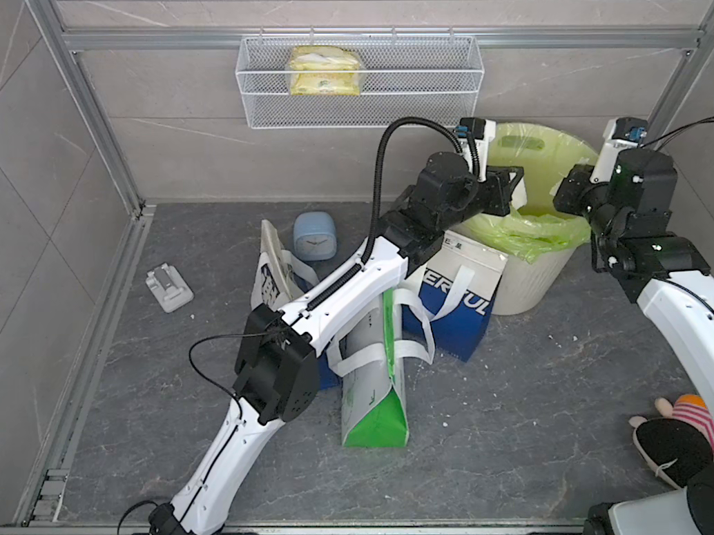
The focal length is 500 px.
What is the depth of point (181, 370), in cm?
95.4
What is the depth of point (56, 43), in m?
0.920
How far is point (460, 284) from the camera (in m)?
0.831
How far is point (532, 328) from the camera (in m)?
1.012
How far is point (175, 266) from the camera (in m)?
1.100
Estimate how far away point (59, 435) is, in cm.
92.3
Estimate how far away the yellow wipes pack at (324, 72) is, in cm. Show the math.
Edge pixels: (290, 72), (358, 72)
Actual span ≈ 12.1 cm
Apparent span = 358 - 290 = 68 px
Depth = focal length × actual span / apparent span = 500 × 12.1 / 68 = 89.0 cm
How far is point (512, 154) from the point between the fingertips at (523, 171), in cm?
17.5
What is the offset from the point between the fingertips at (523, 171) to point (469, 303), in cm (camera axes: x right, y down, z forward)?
-7.7, 21.7, 4.2
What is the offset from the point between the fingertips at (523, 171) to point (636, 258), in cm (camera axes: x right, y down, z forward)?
3.9, 13.3, -25.0
